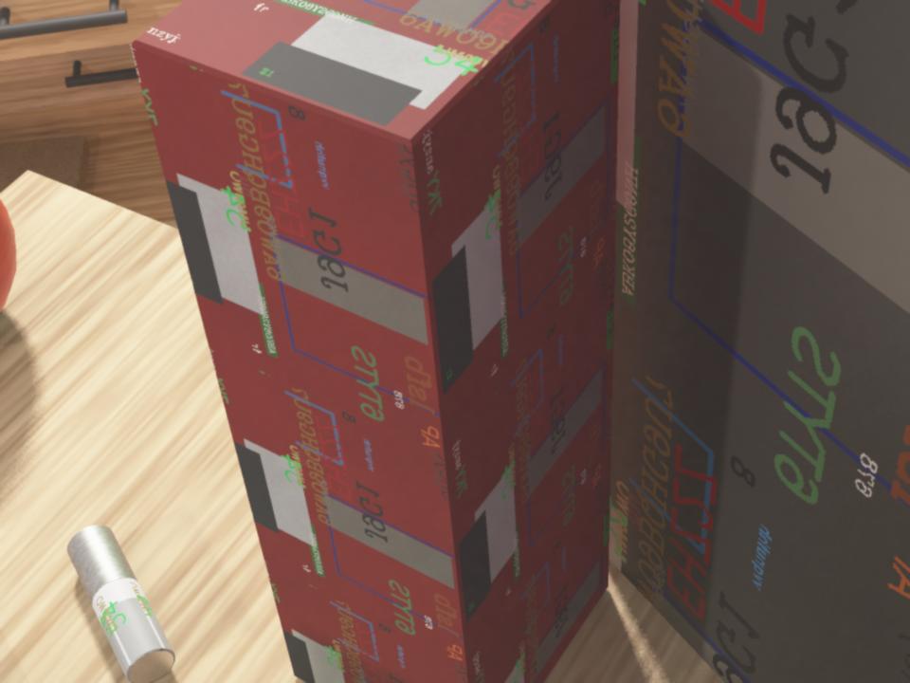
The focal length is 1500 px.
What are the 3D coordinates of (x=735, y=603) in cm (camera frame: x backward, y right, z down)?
(-37.9, 7.1, 6.6)

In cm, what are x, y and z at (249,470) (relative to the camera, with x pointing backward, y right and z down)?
(-34.9, -4.8, 3.0)

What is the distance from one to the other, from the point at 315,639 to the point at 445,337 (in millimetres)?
143

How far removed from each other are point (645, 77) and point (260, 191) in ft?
0.279

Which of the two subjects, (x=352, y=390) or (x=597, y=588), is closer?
(x=352, y=390)

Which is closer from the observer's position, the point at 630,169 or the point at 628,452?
the point at 630,169

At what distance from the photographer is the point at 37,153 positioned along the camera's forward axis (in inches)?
62.73

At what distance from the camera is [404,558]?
0.334 meters

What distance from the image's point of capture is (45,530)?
0.457 metres

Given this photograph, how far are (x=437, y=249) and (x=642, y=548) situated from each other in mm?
177

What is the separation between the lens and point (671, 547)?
396 millimetres

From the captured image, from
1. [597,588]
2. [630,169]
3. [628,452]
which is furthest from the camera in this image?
[597,588]

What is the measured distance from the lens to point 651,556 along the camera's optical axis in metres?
0.409

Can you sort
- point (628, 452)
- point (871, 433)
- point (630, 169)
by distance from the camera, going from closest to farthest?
1. point (871, 433)
2. point (630, 169)
3. point (628, 452)

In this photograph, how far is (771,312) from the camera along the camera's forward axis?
30.4 cm

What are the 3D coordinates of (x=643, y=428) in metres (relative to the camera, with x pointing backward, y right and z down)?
(-0.378, 0.047, 0.022)

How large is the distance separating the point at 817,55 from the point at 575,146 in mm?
56

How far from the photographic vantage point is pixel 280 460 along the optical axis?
337 millimetres

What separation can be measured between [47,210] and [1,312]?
0.178ft

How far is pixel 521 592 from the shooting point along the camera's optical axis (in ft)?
1.201

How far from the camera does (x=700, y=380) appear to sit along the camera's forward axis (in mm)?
342
